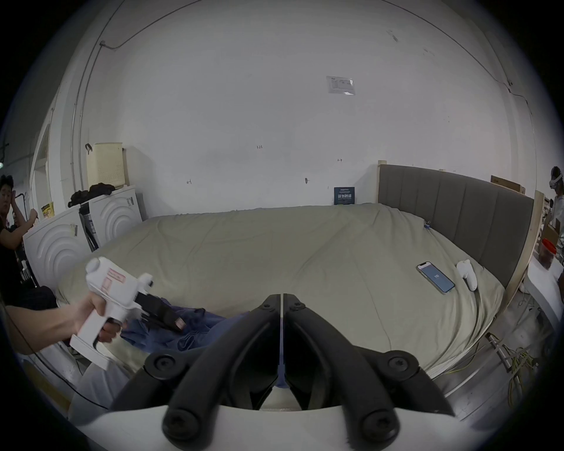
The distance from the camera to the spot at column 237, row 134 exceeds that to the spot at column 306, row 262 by 59.3 centimetres.
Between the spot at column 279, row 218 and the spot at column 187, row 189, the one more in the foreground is the spot at column 279, row 218.
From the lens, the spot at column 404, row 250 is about 50.7 centimetres away.
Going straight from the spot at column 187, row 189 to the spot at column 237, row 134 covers 62.4 centimetres.
